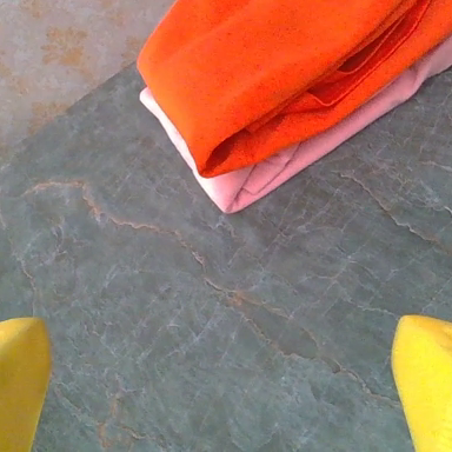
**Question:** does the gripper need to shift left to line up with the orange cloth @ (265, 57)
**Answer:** No

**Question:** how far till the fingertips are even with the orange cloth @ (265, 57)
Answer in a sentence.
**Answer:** The remaining forward travel before the fingers are even with the orange cloth @ (265, 57) is 22.9 cm.

